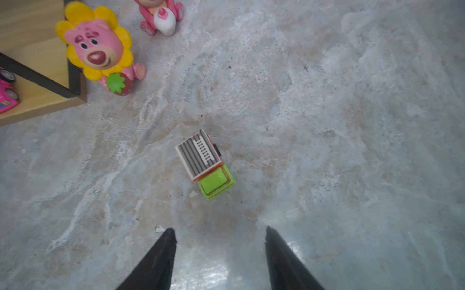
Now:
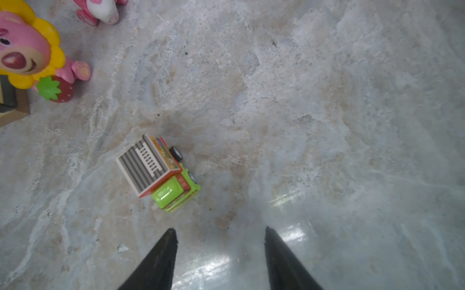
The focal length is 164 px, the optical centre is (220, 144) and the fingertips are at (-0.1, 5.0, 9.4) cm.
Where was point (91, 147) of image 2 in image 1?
[139, 136]
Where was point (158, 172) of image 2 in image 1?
[211, 161]
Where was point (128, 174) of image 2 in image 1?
[185, 160]
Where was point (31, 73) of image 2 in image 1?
[103, 68]
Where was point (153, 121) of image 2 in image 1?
[196, 121]
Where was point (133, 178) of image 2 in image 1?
[188, 164]
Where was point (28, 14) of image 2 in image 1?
[113, 22]
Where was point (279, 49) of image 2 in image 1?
[310, 73]
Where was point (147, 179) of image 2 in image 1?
[201, 166]
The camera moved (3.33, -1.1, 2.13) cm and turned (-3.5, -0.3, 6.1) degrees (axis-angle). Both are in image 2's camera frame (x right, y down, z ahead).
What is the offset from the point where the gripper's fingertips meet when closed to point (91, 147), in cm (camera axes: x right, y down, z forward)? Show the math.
In image 1: (139, 136)
Lens distortion: small
Corrected for the turn = (139, 136) rotated by (3.5, 0.3, -6.1) degrees = (139, 135)
Shift in x = 139 - 91 = 48 px
Pixels from centre = 139 - 220 = -81 px
Depth = (focal length * move right - pixels from centre * move ahead) / shift = (164 * 3.33 - (-81) * 2.13) / 48 = (546.12 - (-172.53)) / 48 = 718.65 / 48 = 15.0 cm
Right of the camera = (x - centre x) * depth / focal length = (91 - 220) * 15.0 / 164 = -11.8 cm
Down from the camera = (y - centre y) * depth / focal length = (147 - 144) * 15.0 / 164 = 0.3 cm
Offset = (right, down, depth) - fingertips = (-11.8, 0.3, 15.0) - (-0.1, 5.0, 9.4) = (-11.7, -4.7, 5.6) cm
Between the fingers? no
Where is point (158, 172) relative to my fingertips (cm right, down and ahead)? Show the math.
In image 1: (211, 161)
Lens distortion: small
Corrected for the turn = (211, 161) rotated by (3.5, 0.3, -6.1) degrees = (213, 152)
Shift in x = 213 - 158 = 55 px
Pixels from centre = 213 - 220 = -7 px
Depth = (focal length * move right - pixels from centre * move ahead) / shift = (164 * 3.33 - (-7) * 2.13) / 55 = (546.12 - (-14.91)) / 55 = 561.03 / 55 = 10.2 cm
Right of the camera: about -3.8 cm
Down from the camera: about 1.6 cm
Offset = (right, down, depth) - fingertips = (-3.8, 1.6, 10.2) - (-0.1, 5.0, 9.4) = (-3.7, -3.4, 0.8) cm
Between the fingers? no
